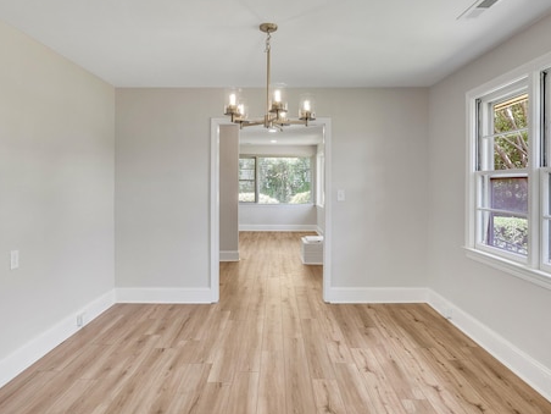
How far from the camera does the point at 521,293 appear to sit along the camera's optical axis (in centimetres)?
253

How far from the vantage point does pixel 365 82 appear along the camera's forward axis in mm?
3692

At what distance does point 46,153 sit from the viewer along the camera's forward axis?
2799 mm

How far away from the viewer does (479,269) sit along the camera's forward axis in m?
3.05

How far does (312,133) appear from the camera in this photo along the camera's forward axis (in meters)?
7.85

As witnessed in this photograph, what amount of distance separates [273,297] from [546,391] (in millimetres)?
2642

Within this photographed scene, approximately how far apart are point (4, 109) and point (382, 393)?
3.11 meters

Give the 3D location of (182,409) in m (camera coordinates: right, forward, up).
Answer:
(-0.55, 2.18, -1.20)

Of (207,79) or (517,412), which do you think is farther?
(207,79)

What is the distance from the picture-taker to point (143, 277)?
4.03 metres

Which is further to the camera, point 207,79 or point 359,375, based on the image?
point 207,79

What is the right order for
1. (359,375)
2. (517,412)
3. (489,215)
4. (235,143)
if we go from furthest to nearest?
(235,143) → (489,215) → (359,375) → (517,412)

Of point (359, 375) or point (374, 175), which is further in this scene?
point (374, 175)

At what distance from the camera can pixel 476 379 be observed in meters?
2.48

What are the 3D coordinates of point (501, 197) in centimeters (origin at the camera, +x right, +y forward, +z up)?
(184, 288, 8)

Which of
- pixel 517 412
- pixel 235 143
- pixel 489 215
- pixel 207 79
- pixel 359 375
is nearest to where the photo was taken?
pixel 517 412

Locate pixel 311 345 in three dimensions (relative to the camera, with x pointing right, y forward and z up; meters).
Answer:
(0.30, 3.02, -1.14)

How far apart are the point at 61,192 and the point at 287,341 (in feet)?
7.51

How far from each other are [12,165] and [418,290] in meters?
3.99

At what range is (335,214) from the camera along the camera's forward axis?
400cm

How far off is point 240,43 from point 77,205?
2.06 meters

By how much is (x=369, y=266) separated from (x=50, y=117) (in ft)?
11.2

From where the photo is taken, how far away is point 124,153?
3.94m
